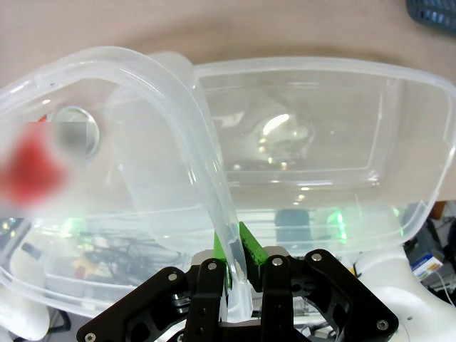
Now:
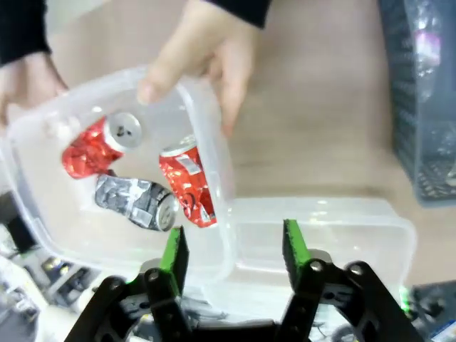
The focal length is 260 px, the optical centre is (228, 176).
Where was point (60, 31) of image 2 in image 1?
out of view
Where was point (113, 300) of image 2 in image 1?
on the gripper
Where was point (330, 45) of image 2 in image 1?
out of view
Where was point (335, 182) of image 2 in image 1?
[335, 40]
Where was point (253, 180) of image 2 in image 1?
[211, 39]
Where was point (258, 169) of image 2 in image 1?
[219, 20]
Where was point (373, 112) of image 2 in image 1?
out of view
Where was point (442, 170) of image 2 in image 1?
out of view
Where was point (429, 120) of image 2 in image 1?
out of view
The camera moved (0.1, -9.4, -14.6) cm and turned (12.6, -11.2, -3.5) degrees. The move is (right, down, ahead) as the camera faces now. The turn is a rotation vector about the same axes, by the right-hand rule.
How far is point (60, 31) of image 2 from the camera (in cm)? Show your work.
Same point in image 1: out of view, so can't triangulate
Estimated depth ≈ 39.9 cm
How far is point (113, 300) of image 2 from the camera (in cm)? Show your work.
Same point in image 1: it moves with the camera, so can't triangulate
Estimated depth ≈ 8.8 cm
